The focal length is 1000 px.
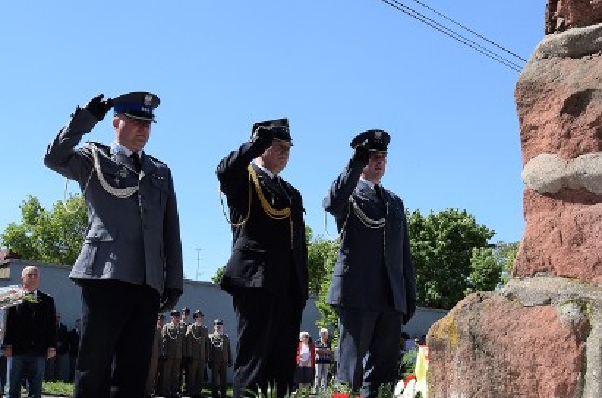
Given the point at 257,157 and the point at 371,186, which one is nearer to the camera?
the point at 257,157

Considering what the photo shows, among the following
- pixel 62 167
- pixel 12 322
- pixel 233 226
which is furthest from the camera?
pixel 12 322

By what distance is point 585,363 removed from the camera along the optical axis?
2.21 m

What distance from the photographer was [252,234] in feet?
19.3

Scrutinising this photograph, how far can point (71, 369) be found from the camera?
24.3 meters

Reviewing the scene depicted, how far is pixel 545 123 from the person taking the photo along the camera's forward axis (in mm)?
2494

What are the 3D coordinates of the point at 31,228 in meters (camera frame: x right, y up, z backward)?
(-16.93, -1.89, -62.48)

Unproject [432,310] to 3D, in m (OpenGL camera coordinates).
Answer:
(4.92, -4.19, -37.41)

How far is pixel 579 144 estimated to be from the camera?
240cm

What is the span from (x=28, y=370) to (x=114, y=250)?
6596 mm

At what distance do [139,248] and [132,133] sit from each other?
696mm

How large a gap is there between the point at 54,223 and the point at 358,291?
56129 mm

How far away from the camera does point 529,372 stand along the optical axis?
7.51 ft

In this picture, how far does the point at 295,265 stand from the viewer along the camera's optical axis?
593 centimetres

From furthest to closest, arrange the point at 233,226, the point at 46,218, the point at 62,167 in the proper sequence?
1. the point at 46,218
2. the point at 233,226
3. the point at 62,167

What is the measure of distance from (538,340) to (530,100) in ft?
2.05

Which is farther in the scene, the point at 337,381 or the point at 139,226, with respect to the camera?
the point at 337,381

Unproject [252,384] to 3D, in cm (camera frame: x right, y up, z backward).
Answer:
(-28, -106, -571)

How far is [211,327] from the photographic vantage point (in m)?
30.5

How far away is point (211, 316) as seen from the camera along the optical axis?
3090 cm

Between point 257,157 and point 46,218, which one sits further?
point 46,218

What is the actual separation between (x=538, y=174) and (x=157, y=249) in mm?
3007

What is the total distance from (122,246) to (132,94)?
33.5 inches
